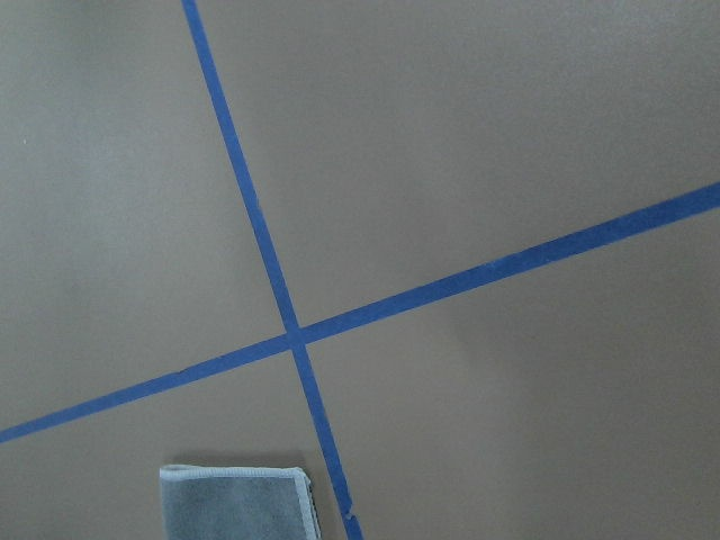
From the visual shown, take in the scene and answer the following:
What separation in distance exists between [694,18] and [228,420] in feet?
1.072

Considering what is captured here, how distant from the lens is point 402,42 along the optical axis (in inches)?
10.90

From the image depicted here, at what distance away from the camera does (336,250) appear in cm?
29.8

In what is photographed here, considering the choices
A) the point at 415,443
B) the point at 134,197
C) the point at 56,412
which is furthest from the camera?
the point at 56,412

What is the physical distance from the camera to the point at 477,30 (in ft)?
0.852

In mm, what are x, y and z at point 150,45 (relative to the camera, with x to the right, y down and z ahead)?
(-143, -152, 353)

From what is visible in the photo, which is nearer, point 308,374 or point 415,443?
point 415,443

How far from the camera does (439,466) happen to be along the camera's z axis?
0.275m

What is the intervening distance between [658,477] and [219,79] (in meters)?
0.324

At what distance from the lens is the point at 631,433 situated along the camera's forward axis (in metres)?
0.237

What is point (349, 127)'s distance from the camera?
0.292 metres

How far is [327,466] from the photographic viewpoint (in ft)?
0.996

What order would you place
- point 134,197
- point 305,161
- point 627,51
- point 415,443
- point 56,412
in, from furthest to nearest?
point 56,412 → point 134,197 → point 305,161 → point 415,443 → point 627,51

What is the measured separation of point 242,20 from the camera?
32.0 centimetres

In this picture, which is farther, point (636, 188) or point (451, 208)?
point (451, 208)

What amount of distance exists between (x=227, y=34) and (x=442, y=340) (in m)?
0.230

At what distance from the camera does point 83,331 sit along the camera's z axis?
0.391m

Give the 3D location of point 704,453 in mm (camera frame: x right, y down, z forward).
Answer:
(150, 81, 225)

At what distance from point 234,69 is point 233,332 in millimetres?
165

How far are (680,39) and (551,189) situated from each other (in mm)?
81

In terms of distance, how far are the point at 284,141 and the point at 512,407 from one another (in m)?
0.196

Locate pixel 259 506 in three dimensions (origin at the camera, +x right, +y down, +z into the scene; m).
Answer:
(-0.062, 0.146, 0.317)

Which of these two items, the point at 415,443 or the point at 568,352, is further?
the point at 415,443
